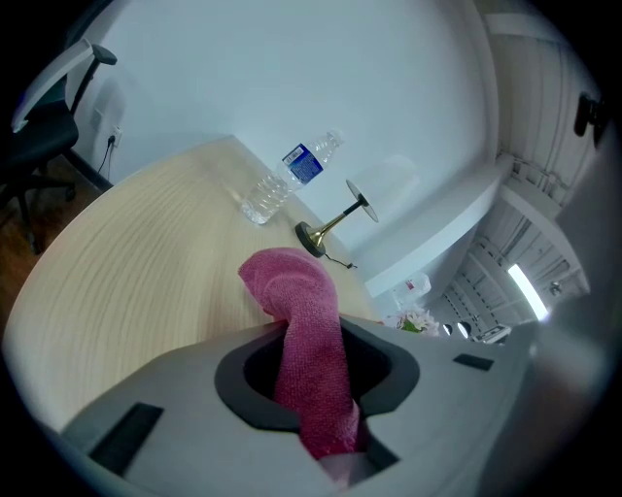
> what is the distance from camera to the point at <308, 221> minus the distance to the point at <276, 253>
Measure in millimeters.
526 mm.
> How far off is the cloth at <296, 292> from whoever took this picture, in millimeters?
94 mm.
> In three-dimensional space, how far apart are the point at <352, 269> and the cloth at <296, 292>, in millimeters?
771 mm.
